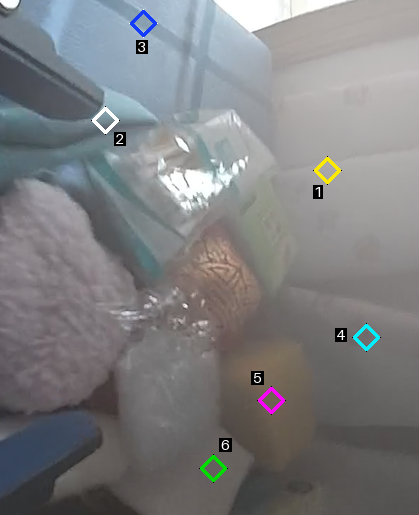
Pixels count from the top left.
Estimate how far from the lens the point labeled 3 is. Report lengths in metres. About 0.225 meters
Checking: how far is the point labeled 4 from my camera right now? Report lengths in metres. About 0.254 meters
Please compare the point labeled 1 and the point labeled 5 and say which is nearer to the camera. The point labeled 5
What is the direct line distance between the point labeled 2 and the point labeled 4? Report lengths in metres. About 0.195 meters
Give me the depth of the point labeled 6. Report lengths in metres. About 0.193 meters
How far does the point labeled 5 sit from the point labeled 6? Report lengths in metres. About 0.045 meters
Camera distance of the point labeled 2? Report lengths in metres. About 0.164 meters
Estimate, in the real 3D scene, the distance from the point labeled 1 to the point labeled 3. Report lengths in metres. About 0.157 meters
